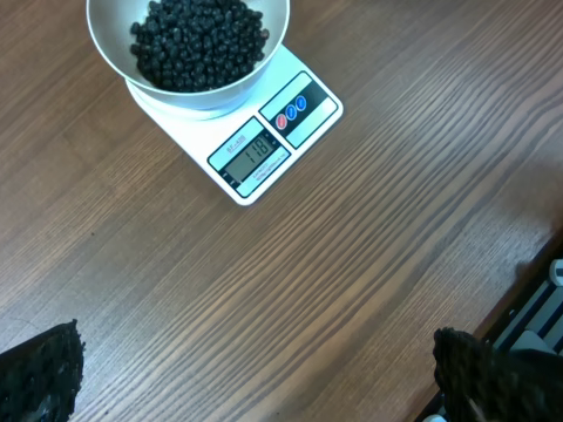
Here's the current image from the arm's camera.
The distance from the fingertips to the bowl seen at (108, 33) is 32.7 centimetres.
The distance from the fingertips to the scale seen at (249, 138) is 30.2 centimetres.
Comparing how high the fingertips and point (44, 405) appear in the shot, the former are higher.
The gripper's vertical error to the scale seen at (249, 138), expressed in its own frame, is 2.9 centimetres down.
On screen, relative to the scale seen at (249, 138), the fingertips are lower.
